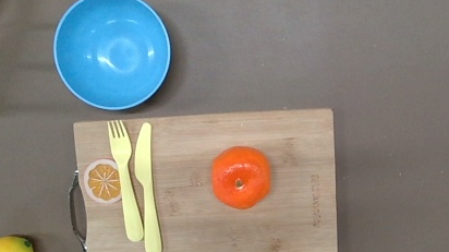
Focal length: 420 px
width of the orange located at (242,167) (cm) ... 6.8
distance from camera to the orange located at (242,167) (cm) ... 48.5
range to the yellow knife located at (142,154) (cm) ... 53.7
